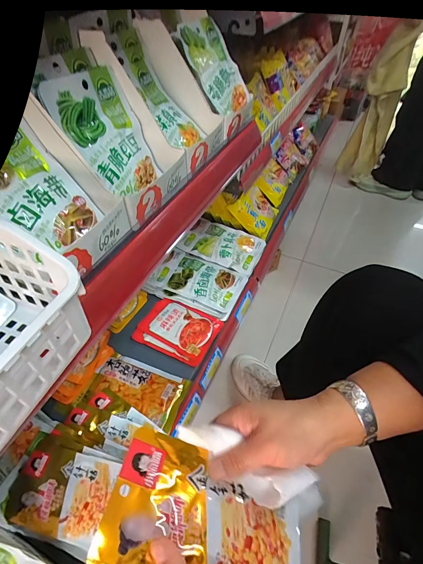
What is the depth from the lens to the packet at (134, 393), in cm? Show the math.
Edge pixels: (92, 380), (177, 413)
Actual size parallel to the image plane ≈ 17.0 cm
Size in pixels = √((177 − 92)² + (413 − 380)²) = 91 px
Focal length ≈ 310 px
Distance from the camera = focal length × actual size / size in pixels = 310 × 17.0 / 91 = 57.9 cm
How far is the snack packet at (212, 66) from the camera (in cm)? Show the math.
Edge pixels: (189, 22), (239, 111)
Actual size parallel to the image plane ≈ 14.8 cm
Size in pixels = √((239 − 189)² + (111 − 22)²) = 102 px
Distance from the camera = focal length × actual size / size in pixels = 310 × 14.8 / 102 = 45.0 cm
